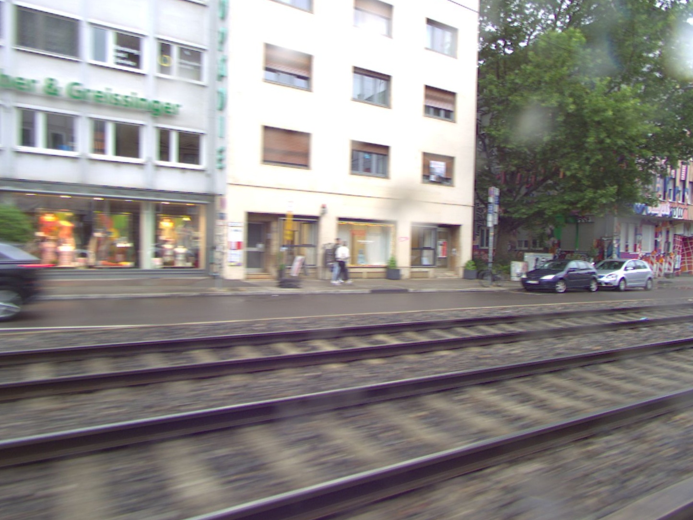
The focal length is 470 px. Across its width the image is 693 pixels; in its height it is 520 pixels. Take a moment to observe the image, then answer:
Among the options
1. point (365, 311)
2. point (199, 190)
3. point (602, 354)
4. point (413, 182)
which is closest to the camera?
point (602, 354)

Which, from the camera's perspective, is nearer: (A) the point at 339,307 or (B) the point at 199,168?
(A) the point at 339,307

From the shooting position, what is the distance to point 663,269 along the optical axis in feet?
121

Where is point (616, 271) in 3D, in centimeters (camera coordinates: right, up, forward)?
(1309, -54, 2388)

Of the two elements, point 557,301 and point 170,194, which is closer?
point 557,301

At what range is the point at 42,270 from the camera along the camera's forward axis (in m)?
8.88

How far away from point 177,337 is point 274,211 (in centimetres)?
1254

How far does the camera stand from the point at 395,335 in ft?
28.0

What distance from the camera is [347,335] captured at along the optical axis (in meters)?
8.17

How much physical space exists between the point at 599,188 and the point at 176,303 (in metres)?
22.5

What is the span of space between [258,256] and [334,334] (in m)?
13.2

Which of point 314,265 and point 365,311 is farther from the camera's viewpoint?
point 314,265

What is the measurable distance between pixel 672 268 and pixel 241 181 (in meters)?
37.3

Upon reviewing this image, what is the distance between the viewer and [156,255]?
22.2 meters

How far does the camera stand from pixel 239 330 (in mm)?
8146

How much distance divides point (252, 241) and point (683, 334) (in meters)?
15.3

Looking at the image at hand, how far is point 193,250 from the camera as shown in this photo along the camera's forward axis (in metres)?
20.4

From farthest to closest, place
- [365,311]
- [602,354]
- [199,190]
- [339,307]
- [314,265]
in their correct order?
1. [314,265]
2. [199,190]
3. [339,307]
4. [365,311]
5. [602,354]

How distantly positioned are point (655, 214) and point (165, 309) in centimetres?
3660

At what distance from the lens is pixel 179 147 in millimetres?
22724

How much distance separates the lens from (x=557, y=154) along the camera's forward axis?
27.0 meters

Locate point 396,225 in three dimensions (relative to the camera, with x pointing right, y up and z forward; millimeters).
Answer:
(2438, 1629, 23332)

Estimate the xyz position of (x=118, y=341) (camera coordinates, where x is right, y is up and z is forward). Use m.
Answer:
(-3.44, -1.18, 6.91)
